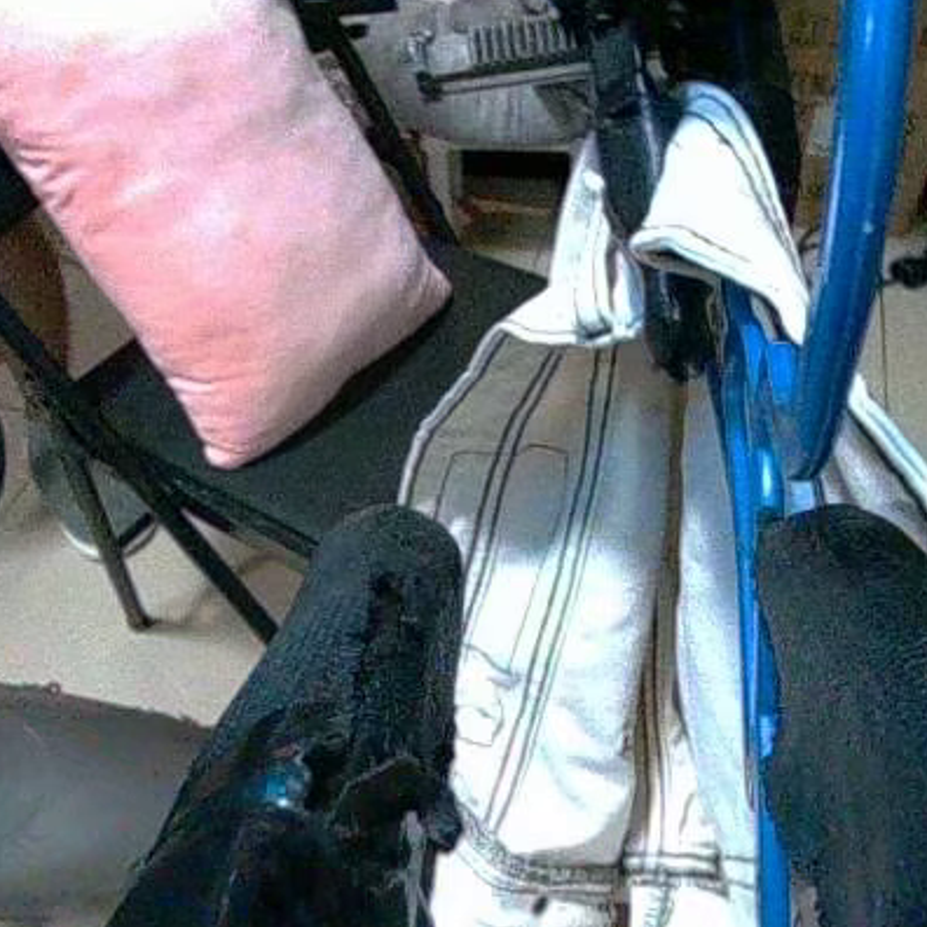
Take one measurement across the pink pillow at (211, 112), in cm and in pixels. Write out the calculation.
Actual size ~ 23.2 cm
Edges: (60, 228), (304, 42)
Size in the image = sqrt((304 - 60)**2 + (228 - 42)**2) = 307 px
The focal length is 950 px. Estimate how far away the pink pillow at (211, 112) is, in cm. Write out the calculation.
Distance from the camera = focal length * actual size / size in the image = 950 * 23.2 / 307 = 71.8 cm
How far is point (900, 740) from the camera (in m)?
0.066
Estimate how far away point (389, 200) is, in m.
0.808
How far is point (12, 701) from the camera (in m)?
0.328
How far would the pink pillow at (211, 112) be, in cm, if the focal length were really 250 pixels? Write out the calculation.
Distance from the camera = focal length * actual size / size in the image = 250 * 23.2 / 307 = 18.9 cm
